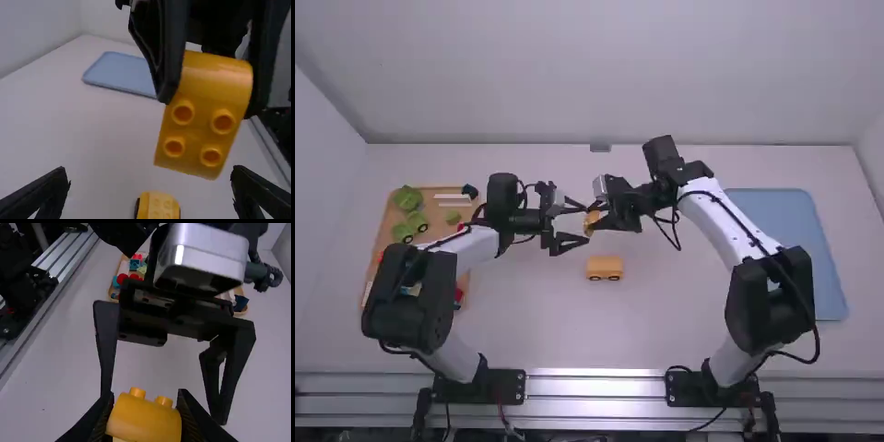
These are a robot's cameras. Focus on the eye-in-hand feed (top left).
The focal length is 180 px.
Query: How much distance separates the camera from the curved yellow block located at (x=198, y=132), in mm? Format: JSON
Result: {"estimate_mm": 71}
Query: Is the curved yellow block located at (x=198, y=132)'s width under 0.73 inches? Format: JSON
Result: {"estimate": false}
